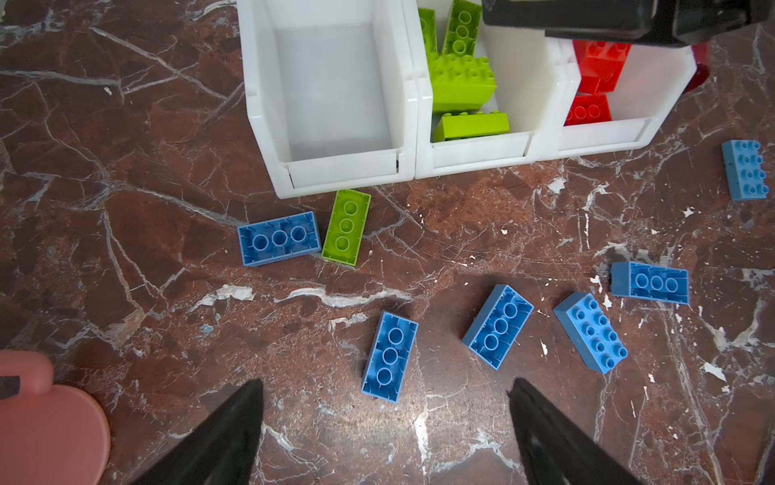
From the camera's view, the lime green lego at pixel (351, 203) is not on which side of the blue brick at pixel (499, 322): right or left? right
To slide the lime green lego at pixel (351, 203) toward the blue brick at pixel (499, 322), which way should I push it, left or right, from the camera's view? right
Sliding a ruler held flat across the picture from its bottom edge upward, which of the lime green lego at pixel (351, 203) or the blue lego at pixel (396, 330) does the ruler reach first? the blue lego
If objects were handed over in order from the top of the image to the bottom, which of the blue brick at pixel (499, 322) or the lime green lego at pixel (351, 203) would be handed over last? the blue brick
